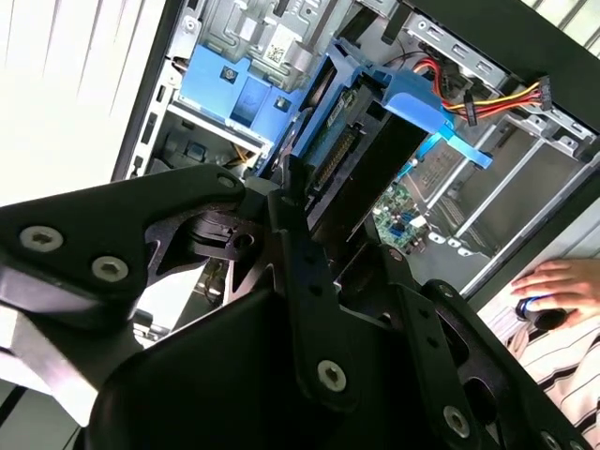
So how far away from us is the bare blue bracket seen at 234,95 in this picture (m)? Reply in plain English.
0.266 m from the camera.
From where this photo was taken, how far away is the point at 38,87 (m)? Reply in plain English.
Close to 0.429 m.
Report the depth value at the disk seen at 361,172. I need it in m. Reply in plain English.
0.128 m or so.
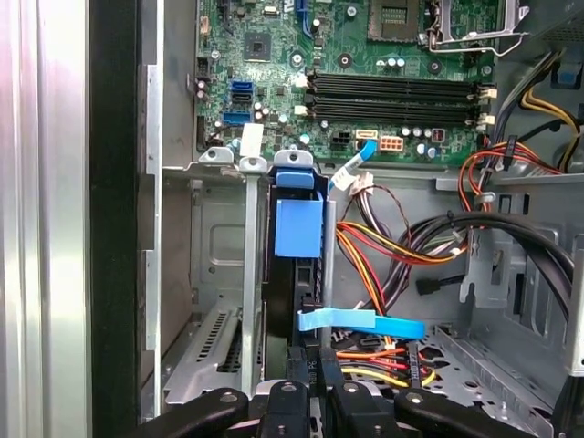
So how far away from us is the point at 131,161 in this picture (m)? Reply in plain English.
0.144 m from the camera.
From where this photo was taken, how far away is the point at 360,74 (m)? Reply in plain English.
Close to 0.297 m.
Report the depth value at the disk seen at 298,228. I need it in m. Reply in plain English.
0.164 m or so.
